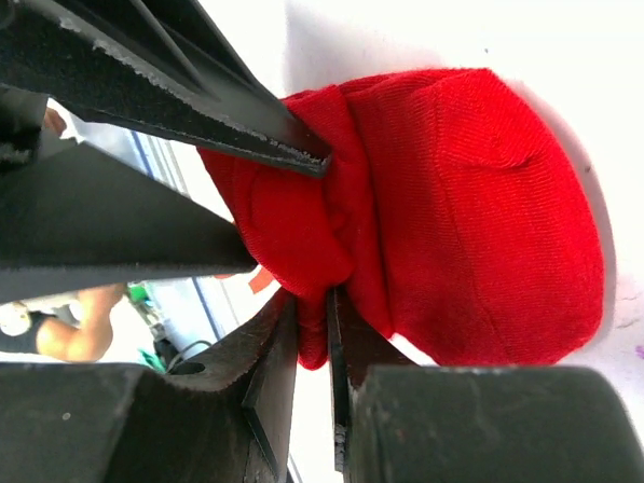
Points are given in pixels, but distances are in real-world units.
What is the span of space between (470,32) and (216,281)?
300 millimetres

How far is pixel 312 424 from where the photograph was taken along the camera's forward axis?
0.977 feet

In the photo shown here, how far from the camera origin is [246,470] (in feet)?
0.23

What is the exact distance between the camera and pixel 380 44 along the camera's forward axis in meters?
0.11

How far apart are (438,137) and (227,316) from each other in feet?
1.00

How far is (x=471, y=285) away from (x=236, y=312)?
0.851ft

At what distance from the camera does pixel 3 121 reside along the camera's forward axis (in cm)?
11.6

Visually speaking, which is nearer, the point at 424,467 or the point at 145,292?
the point at 424,467

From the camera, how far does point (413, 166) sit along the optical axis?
10.8cm

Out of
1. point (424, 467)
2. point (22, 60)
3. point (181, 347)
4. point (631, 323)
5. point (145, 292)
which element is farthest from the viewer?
point (145, 292)

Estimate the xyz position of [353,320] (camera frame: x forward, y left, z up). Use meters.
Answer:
(0.105, -0.008, -0.020)

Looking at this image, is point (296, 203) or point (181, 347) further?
point (181, 347)

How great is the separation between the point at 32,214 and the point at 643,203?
5.12 inches

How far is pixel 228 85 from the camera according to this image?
10.4 cm

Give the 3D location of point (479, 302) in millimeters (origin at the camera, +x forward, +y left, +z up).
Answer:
(108, -41, -16)

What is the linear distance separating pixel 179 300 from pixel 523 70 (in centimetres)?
52.4

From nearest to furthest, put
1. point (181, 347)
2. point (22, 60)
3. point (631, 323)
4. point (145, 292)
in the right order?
point (22, 60) → point (631, 323) → point (181, 347) → point (145, 292)

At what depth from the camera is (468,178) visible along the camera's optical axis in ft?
0.31

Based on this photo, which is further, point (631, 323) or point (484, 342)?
point (484, 342)

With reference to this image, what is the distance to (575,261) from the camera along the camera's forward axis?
0.282ft

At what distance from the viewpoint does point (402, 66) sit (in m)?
0.11

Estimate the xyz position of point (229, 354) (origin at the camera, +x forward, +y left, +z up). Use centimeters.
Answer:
(8.5, 1.8, -2.2)

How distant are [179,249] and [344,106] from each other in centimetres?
6.1
